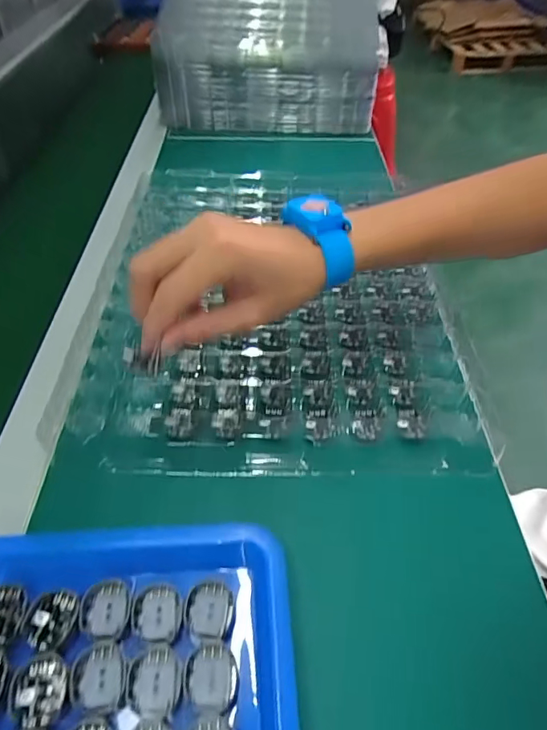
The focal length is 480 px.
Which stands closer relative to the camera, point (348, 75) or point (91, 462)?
point (91, 462)

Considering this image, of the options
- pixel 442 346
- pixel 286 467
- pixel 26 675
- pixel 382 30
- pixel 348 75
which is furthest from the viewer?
pixel 382 30

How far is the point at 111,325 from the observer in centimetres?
38.0

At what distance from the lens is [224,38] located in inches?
23.84

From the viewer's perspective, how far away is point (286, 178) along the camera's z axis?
528 mm

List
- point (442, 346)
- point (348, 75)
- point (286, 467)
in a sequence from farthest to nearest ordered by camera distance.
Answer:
point (348, 75) > point (442, 346) > point (286, 467)

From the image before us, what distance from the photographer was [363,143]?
0.66 meters

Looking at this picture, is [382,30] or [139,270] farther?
[382,30]

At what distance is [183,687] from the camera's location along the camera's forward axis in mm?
223

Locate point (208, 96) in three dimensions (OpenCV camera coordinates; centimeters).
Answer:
(-8.6, -35.9, 63.8)

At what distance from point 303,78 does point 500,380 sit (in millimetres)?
1113

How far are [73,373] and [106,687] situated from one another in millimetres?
197

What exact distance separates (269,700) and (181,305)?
202 mm

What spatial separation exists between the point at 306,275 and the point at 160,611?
195 millimetres

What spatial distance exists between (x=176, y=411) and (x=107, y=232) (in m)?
0.45

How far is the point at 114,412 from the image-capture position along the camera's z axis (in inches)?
13.07

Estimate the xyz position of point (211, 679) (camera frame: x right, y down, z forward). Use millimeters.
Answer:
(-30, 149, 226)

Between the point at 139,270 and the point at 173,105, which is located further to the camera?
the point at 173,105

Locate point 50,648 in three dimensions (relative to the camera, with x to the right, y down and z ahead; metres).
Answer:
(-0.108, 0.137, 0.231)

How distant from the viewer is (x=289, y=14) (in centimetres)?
62.5

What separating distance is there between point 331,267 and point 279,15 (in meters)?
0.53

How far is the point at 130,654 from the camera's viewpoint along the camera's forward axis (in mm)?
231

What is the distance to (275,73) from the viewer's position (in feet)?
2.00
